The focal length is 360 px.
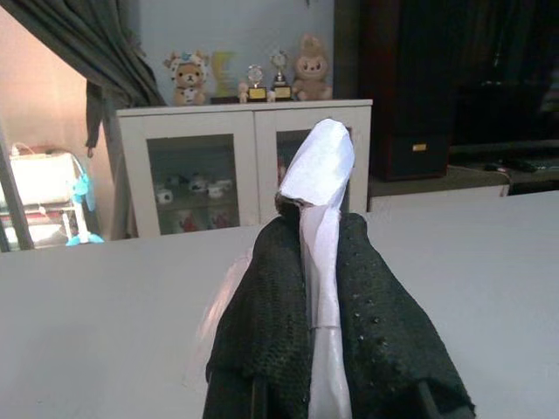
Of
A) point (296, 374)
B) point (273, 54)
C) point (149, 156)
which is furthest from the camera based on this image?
point (273, 54)

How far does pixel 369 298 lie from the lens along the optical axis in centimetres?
6.1

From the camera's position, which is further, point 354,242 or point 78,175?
point 78,175

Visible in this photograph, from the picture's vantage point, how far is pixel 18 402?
0.26m

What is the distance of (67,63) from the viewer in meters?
1.01

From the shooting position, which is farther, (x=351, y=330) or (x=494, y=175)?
(x=494, y=175)

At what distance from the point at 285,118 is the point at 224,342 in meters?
0.95

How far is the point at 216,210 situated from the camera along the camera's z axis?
1.03 metres

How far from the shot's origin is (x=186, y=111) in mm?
903

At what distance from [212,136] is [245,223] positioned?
0.866ft

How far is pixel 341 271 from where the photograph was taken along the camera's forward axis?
68mm

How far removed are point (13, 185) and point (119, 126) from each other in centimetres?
55.9

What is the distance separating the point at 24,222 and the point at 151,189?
595 millimetres

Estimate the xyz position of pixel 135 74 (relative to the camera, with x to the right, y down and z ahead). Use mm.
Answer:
(-445, -414, 1076)

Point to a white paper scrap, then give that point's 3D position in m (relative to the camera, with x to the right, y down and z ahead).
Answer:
(320, 166), at (0.009, -0.011, 0.085)

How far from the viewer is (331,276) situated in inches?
2.64

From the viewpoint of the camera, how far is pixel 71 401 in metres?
0.26

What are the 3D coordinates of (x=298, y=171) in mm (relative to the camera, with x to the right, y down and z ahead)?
(4, -9, 85)
